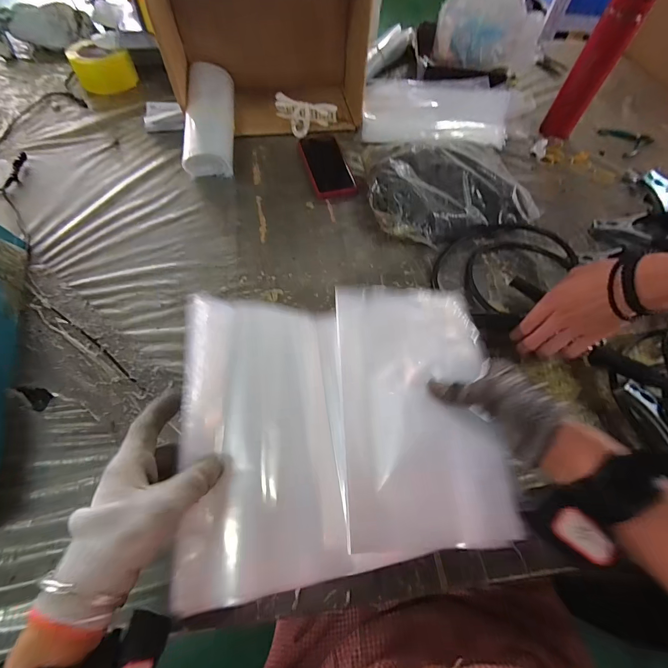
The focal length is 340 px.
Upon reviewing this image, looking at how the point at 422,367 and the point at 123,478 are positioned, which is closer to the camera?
the point at 123,478

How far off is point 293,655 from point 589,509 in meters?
0.348

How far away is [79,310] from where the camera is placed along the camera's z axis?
463mm

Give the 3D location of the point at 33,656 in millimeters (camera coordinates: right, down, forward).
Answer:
(-181, 194, 205)

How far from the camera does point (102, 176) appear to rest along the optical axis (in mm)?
604

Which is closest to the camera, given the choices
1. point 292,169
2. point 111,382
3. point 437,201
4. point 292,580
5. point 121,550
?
point 121,550

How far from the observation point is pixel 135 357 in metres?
0.433

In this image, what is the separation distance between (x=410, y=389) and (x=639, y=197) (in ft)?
2.164

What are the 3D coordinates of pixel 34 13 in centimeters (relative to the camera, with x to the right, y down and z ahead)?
(-68.3, -73.2, 77.7)

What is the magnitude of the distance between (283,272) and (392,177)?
0.238 metres

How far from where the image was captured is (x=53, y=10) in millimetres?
782

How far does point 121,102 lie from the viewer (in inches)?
29.58

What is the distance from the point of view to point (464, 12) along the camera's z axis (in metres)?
0.708

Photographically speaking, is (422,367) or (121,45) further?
(121,45)

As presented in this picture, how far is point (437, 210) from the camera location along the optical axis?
53.4 cm

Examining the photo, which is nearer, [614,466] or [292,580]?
[614,466]

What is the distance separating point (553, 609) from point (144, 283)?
675 millimetres

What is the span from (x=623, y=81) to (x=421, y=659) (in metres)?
1.279

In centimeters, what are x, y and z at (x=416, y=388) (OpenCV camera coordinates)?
(8.3, 5.5, 34.4)

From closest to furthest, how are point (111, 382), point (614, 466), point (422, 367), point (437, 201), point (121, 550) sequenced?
point (121, 550) → point (614, 466) → point (422, 367) → point (111, 382) → point (437, 201)

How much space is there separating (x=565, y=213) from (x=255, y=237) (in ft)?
1.814

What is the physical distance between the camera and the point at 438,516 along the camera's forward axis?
0.309 metres

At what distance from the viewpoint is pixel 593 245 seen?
0.580m
